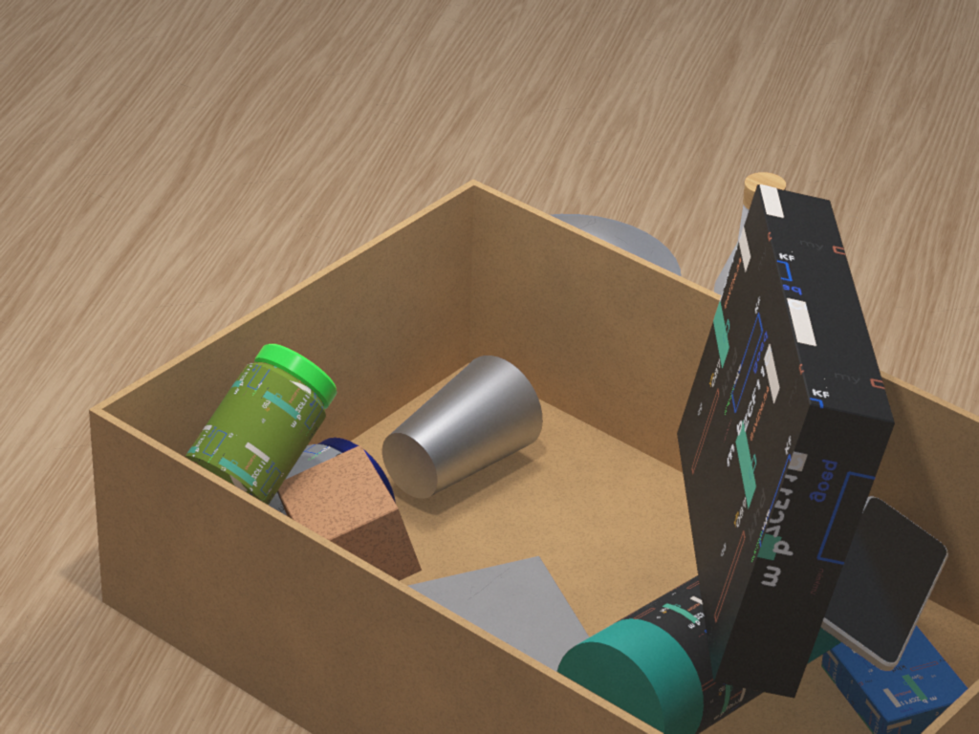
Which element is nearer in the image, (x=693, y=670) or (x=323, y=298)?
(x=693, y=670)

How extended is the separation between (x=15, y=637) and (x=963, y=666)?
26.01 inches

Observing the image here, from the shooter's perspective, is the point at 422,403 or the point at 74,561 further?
the point at 422,403

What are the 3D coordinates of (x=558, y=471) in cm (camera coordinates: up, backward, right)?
(-7.9, -208.2, 5.3)

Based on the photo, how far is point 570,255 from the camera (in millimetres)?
2061

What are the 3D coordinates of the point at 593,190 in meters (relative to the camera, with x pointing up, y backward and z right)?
(0.155, -2.416, 0.091)

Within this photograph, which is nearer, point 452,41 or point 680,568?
point 680,568

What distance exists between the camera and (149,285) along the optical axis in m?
2.277

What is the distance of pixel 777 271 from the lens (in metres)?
1.732

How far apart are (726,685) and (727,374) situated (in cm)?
21.1

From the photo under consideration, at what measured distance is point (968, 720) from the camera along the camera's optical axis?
1652 mm

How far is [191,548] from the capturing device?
6.046 feet

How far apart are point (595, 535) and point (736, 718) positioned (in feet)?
0.699

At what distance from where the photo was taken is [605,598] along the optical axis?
77.30 inches

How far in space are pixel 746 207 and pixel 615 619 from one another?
31.5 cm

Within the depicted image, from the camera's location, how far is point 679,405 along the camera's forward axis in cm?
205.5

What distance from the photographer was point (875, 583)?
5.989 feet
